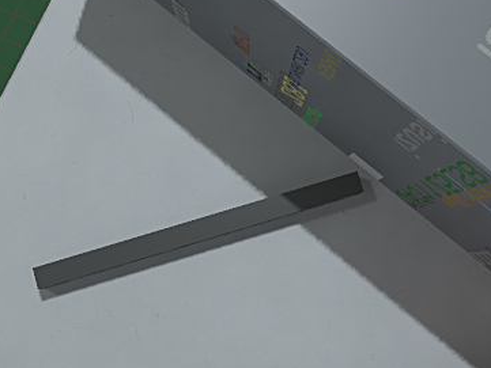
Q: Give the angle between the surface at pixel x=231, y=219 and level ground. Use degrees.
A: 0°
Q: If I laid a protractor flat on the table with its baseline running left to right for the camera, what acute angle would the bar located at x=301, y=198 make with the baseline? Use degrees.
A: 17°
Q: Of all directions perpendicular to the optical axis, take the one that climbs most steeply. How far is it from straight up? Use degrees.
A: 83°
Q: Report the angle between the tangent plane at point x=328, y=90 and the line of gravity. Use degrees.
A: 0°
